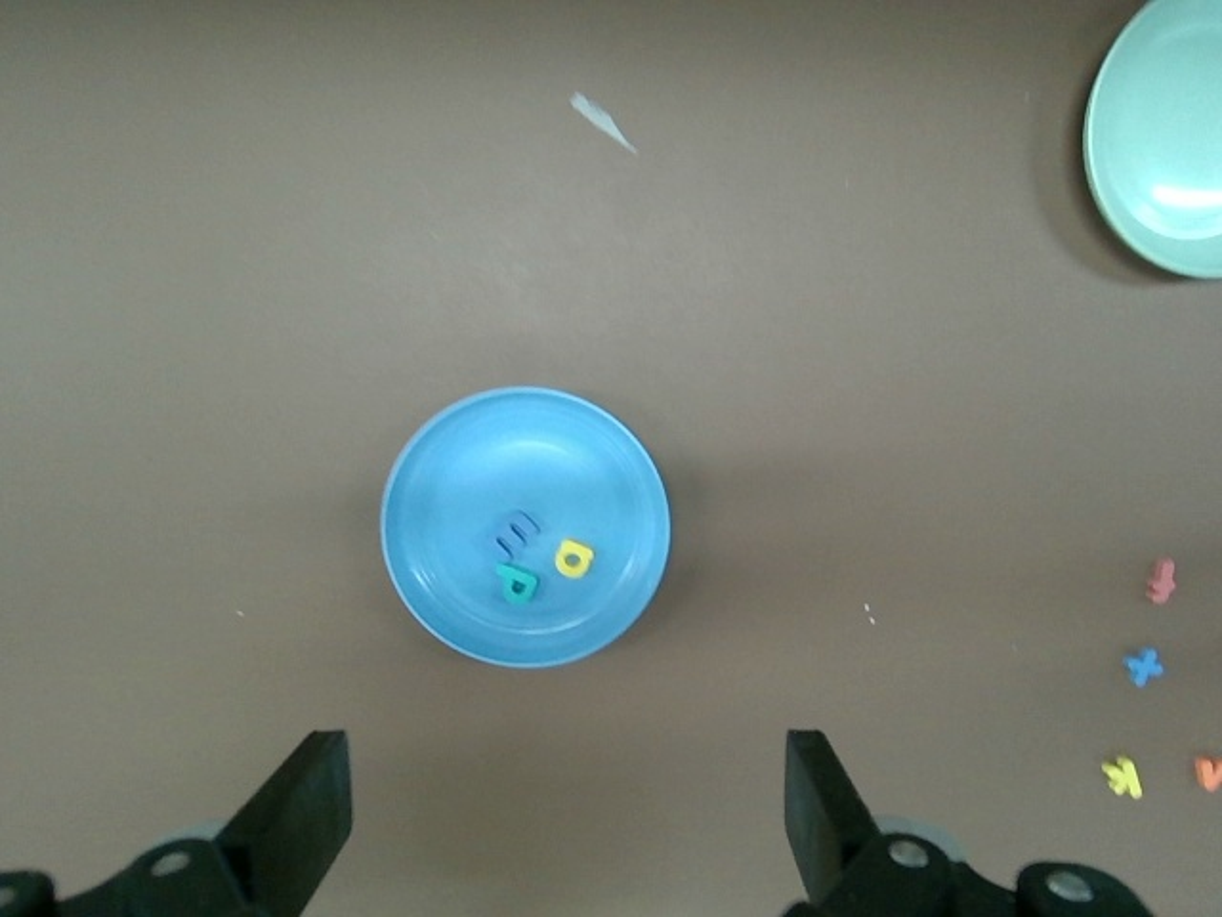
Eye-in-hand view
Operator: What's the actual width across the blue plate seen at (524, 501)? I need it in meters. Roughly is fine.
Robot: 0.20 m.
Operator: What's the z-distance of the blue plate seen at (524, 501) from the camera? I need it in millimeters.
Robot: 526 mm.
